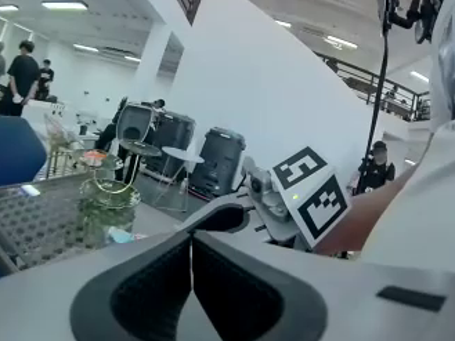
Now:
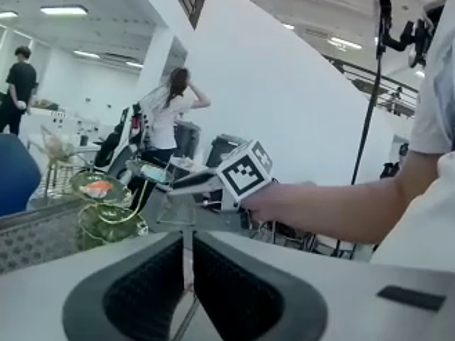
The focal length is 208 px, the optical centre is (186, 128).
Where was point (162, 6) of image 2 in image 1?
[160, 2]
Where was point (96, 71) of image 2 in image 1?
[94, 64]
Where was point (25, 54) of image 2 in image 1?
[28, 47]
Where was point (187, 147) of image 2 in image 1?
[182, 138]
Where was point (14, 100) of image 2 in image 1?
[14, 92]
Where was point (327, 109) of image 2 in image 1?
[317, 105]
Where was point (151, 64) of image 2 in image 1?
[148, 58]
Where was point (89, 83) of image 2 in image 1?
[87, 76]
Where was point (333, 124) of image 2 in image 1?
[324, 120]
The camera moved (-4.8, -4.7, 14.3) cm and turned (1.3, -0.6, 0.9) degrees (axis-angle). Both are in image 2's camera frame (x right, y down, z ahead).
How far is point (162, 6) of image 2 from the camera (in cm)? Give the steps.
In image 1: (160, 2)
Lens distortion: too large to triangulate
Depth ≈ 262.0 cm
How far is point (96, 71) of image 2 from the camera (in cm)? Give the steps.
In image 1: (94, 64)
Lens distortion: too large to triangulate
Depth ≈ 646.8 cm
